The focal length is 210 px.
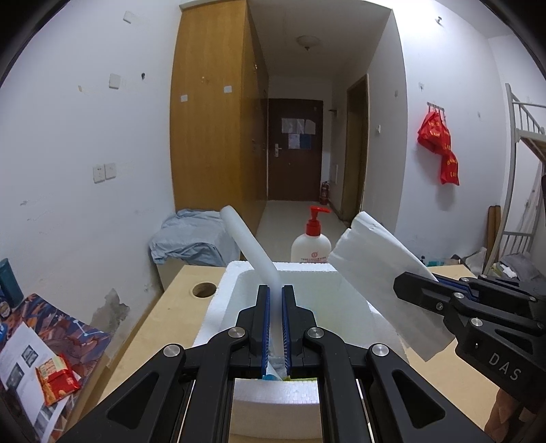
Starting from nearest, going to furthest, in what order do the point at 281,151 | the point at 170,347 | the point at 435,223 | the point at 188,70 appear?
the point at 170,347 < the point at 188,70 < the point at 435,223 < the point at 281,151

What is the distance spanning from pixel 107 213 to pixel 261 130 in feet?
8.071

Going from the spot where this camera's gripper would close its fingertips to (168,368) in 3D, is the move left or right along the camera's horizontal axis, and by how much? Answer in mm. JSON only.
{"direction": "left", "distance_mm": 37}

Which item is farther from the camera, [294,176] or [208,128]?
[294,176]

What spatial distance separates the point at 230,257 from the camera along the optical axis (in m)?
1.484

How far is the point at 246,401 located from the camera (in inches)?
4.16

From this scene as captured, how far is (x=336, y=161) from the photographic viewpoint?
3.306m

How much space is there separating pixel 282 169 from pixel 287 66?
201.3 centimetres

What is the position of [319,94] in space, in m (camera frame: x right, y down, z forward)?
(0.866, -2.722, 3.277)

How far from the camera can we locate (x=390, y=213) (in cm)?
162.2

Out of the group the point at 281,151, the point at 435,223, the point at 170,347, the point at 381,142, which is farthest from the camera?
the point at 281,151

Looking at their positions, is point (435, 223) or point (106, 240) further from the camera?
point (435, 223)

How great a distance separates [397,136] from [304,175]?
263.6 cm

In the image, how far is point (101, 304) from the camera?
2.549 ft

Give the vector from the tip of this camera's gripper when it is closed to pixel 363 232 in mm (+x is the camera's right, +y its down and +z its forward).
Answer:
(63, -38, 7)

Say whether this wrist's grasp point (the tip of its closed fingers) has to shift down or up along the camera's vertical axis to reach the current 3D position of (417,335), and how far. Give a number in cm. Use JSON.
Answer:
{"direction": "down", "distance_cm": 3.5}

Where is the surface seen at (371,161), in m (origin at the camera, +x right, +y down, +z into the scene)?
(1.031, -0.804, 1.950)

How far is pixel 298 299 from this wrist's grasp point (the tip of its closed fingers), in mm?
145

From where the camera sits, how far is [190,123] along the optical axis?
1.367m

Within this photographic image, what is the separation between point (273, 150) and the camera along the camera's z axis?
12.410 feet

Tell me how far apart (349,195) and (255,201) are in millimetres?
1405

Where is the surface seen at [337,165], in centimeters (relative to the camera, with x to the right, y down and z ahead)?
(105.7, -119.3, 325.1)

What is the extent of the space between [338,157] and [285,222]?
1425mm

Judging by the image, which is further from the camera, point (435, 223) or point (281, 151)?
point (281, 151)

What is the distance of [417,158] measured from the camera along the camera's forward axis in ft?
4.222

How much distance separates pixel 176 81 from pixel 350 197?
8.649 feet

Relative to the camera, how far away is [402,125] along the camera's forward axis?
4.152 ft
